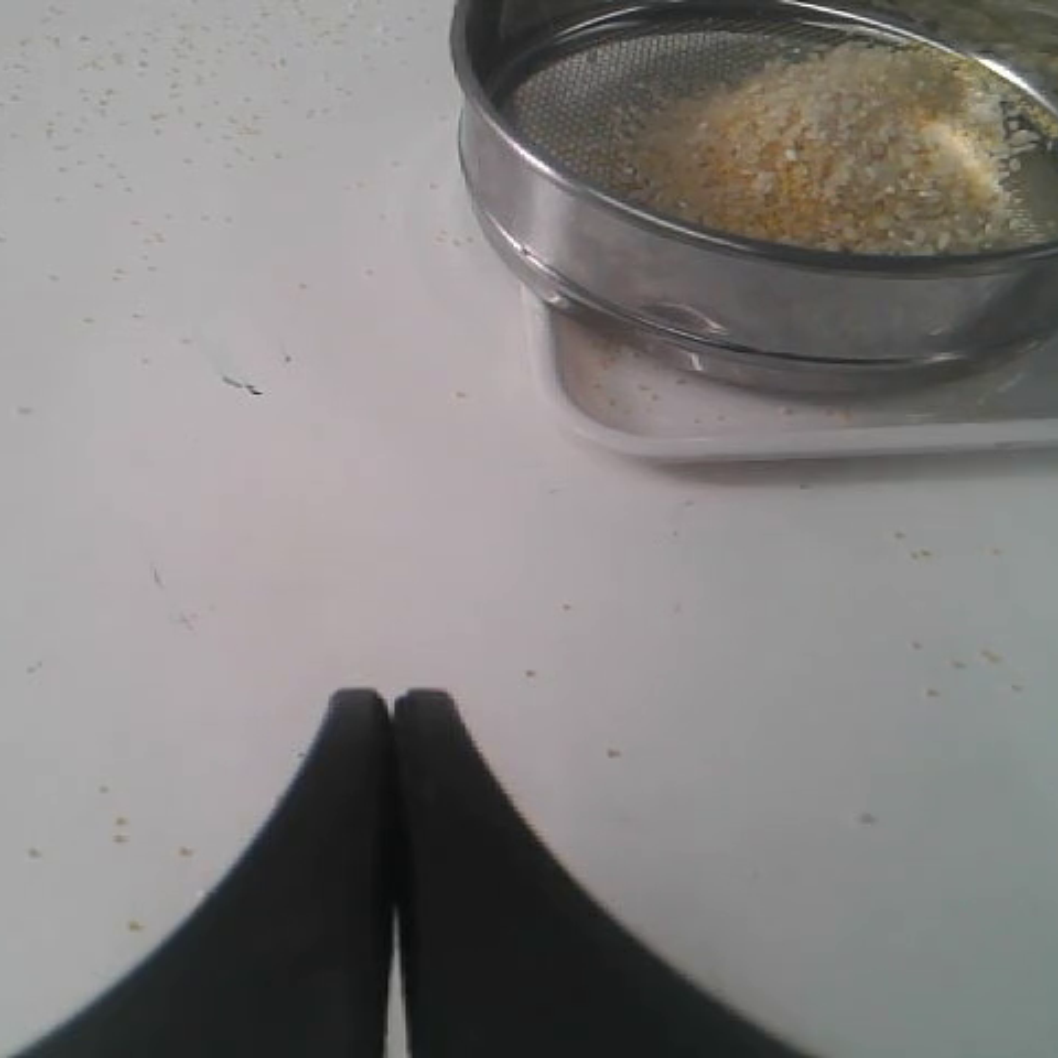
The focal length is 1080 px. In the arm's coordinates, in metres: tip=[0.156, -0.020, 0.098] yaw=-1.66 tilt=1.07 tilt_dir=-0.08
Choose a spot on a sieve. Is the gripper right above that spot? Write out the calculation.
Sieve: at (565, 78)
Going straight down, the gripper lands at: (390, 1037)
Error right in the picture ≈ 0.063 m
Error up in the picture ≈ 0.302 m
Picture right, in the arm's axes = (cos(yaw), sin(yaw)) = (cos(-1.66), sin(-1.66)) = (-0.089, -0.996)
Picture up, in the arm's axes = (-sin(yaw), cos(yaw)) = (0.996, -0.089)
Move = error right × picture right + error up × picture up = 0.063 × (-0.089, -0.996) + 0.302 × (0.996, -0.089) = (0.295, -0.090) m
New position = tip + move = (0.156, -0.020) + (0.295, -0.090) = (0.451, -0.110) m
Distance to move = √(0.295² + (-0.090)²) = 0.308 m
Lined up (within 0.02 m)? 0.308 ≥ 0.02, so no
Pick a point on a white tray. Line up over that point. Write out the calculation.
White tray: at (620, 397)
Going straight down, the gripper lands at: (390, 1037)
Error right in the picture ≈ 0.067 m
Error up in the picture ≈ 0.164 m
Picture right, in the arm's axes = (cos(yaw), sin(yaw)) = (cos(-1.66), sin(-1.66)) = (-0.089, -0.996)
Picture up, in the arm's axes = (-sin(yaw), cos(yaw)) = (0.996, -0.089)
Move = error right × picture right + error up × picture up = 0.067 × (-0.089, -0.996) + 0.164 × (0.996, -0.089) = (0.157, -0.081) m
New position = tip + move = (0.156, -0.020) + (0.157, -0.081) = (0.313, -0.101) m
Distance to move = √(0.157² + (-0.081)²) = 0.177 m
Lined up to begin with (within 0.02 m)? 0.177 ≥ 0.02, so no
